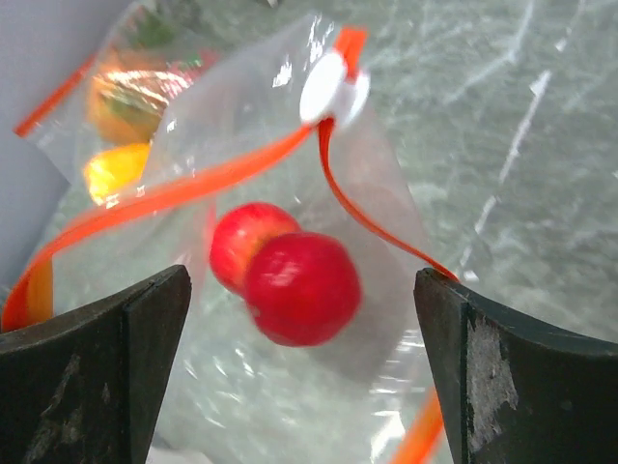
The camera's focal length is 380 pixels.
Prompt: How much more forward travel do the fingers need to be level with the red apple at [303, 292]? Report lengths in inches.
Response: Approximately 1.2 inches.

